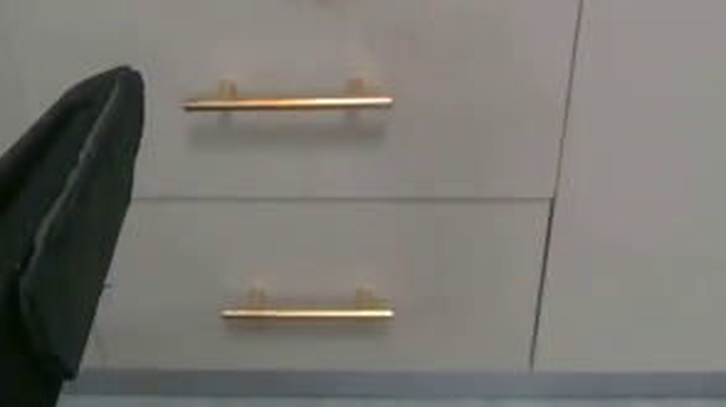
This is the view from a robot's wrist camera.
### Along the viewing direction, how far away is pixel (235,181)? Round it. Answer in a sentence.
The camera is 66 cm from pixel (235,181).

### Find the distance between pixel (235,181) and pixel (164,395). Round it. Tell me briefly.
About 31 cm, straight-line.

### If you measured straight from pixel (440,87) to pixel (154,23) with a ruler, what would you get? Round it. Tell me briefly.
~21 cm

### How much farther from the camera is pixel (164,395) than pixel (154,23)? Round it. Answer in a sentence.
Pixel (164,395) sits 29 cm further back.

